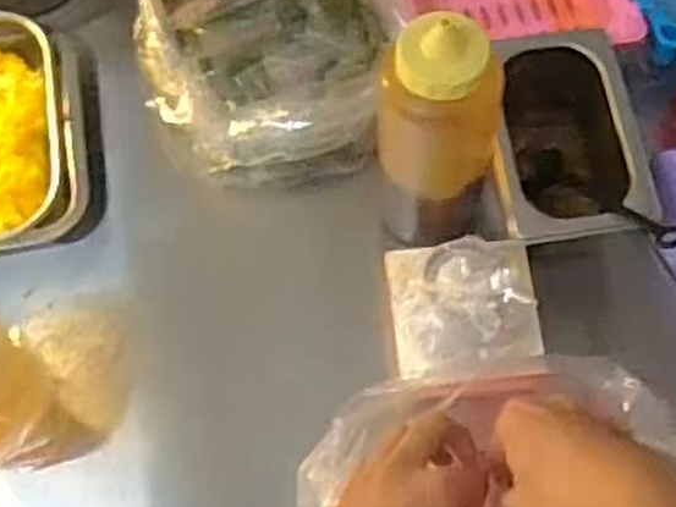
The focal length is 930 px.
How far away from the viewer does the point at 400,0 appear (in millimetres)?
755

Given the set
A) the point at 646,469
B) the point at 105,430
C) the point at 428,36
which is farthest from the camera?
the point at 105,430

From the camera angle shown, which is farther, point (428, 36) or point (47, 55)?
point (47, 55)

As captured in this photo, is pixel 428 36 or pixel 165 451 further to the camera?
pixel 165 451

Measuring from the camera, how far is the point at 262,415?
760 mm

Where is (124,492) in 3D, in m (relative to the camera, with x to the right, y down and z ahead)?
(-0.158, 0.179, 0.720)

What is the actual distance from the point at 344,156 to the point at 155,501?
0.992 ft

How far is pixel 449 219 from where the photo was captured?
0.72 metres

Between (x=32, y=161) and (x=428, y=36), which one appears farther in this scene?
(x=32, y=161)

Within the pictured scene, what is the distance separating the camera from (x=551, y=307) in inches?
33.97

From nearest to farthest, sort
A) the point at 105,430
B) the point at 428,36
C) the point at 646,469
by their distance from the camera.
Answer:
the point at 646,469 < the point at 428,36 < the point at 105,430

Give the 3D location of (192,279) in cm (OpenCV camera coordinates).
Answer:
(-11.8, 2.1, 77.6)

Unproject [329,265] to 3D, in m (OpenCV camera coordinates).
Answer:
(-0.006, 0.010, 0.781)

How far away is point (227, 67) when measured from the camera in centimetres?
76.6

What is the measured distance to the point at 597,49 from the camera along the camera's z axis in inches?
27.50

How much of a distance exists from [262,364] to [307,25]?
0.28 metres

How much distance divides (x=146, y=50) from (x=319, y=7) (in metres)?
0.14

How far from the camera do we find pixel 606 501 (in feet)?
1.44

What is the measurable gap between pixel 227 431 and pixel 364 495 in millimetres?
300

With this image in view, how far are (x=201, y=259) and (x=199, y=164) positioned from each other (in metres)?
0.08

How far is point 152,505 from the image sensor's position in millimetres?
725

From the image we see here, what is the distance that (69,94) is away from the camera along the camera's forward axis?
30.16 inches

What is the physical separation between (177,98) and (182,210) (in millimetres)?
101
